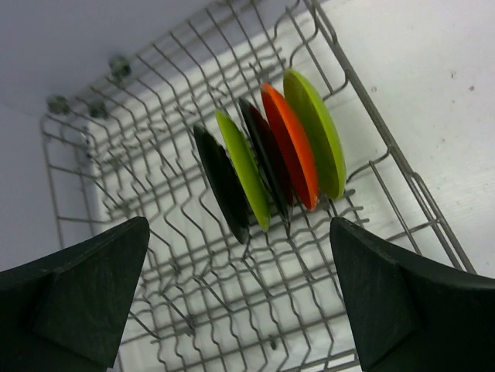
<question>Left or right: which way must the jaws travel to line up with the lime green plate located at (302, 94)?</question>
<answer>right</answer>
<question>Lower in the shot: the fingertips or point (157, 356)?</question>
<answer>point (157, 356)</answer>
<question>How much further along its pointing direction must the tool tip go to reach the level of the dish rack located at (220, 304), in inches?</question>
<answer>2.2 in</answer>
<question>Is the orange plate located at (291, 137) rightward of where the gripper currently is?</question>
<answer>yes</answer>
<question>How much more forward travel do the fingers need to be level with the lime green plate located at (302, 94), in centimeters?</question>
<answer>17.1 cm</answer>
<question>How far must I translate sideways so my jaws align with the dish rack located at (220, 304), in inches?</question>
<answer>left by 1.3 in</answer>
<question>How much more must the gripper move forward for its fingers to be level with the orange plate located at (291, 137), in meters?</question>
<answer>0.120 m</answer>
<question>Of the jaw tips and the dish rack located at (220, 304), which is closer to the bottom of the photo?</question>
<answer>the dish rack located at (220, 304)</answer>
